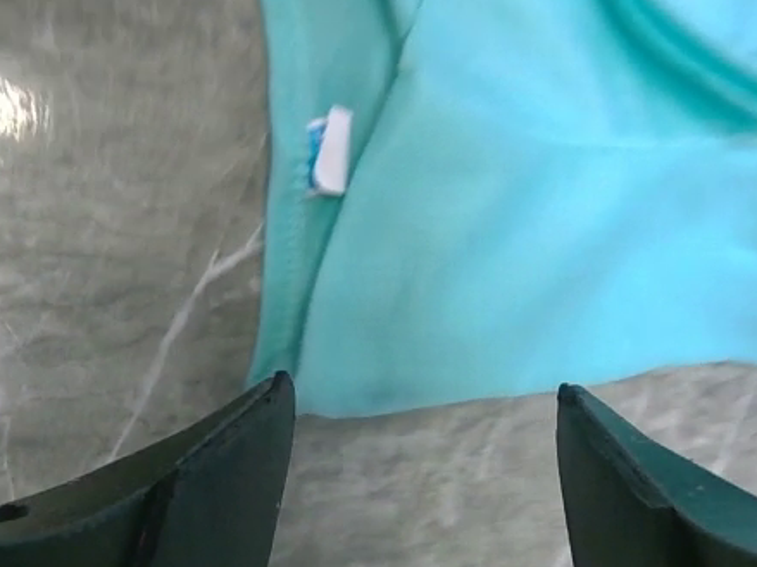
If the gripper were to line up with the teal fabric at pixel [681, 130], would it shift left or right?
Right.
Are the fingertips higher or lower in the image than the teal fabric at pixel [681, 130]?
Lower.
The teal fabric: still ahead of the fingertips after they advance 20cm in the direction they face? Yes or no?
No.
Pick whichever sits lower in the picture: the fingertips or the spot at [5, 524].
The spot at [5, 524].
